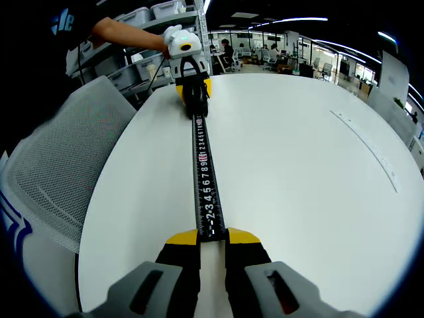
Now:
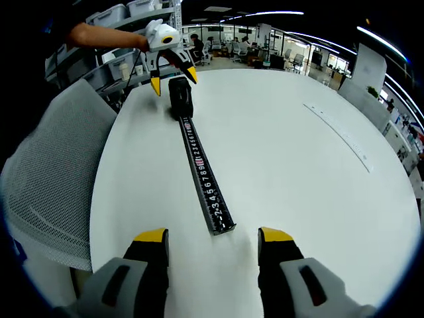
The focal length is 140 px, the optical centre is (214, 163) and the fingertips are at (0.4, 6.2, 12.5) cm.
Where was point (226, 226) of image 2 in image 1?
[216, 234]
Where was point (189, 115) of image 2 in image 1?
[203, 113]
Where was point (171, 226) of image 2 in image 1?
[162, 225]
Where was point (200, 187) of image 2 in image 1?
[196, 184]
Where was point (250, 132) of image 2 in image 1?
[267, 134]
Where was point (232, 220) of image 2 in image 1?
[224, 227]
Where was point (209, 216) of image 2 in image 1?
[199, 217]
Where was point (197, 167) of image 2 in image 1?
[198, 162]
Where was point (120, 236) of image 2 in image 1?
[117, 227]
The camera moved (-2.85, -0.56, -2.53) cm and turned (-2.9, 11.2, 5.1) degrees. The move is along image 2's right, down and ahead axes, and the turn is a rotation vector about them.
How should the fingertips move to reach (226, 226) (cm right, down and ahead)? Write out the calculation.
Same point in image 1: (216, 234)
Lens distortion: small
Corrected for the turn = (216, 234) rotated by (2.9, -11.2, -5.1) degrees = (195, 227)
Shift in x = 195 - 226 = -31 px
Pixels from centre = 195 - 214 = -19 px
Depth = (focal length * move right - pixels from centre * move ahead) / shift = (140 * (-2.85) - (-19) * (-2.53)) / (-31) = (-399 - 48.07) / (-31) = -447.07 / (-31) = 14.4 cm
Right of the camera ~ 1.4 cm
Down from the camera ~ 7.0 cm
Offset = (right, down, depth) - fingertips = (1.4, 7.0, 14.4) - (0.4, 6.2, 12.5) = (1.0, 0.8, 1.9) cm
Between the fingers? no
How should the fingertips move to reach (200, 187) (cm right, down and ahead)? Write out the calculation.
Same point in image 1: (196, 184)
Lens distortion: small
Corrected for the turn = (196, 184) rotated by (2.9, -11.2, -5.1) degrees = (169, 180)
Shift in x = 169 - 200 = -31 px
Pixels from centre = 169 - 214 = -45 px
Depth = (focal length * move right - pixels from centre * move ahead) / shift = (140 * (-2.85) - (-45) * (-2.53)) / (-31) = (-399 - 113.85) / (-31) = -512.85 / (-31) = 16.5 cm
Right of the camera = (x - centre x) * depth / focal length = (200 - 214) * 16.5 / 140 = -1.6 cm
Down from the camera = (y - centre y) * depth / focal length = (187 - 163) * 16.5 / 140 = 2.8 cm
Offset = (right, down, depth) - fingertips = (-1.6, 2.8, 16.5) - (0.4, 6.2, 12.5) = (-2.0, -3.4, 4.0) cm
Between the fingers? no
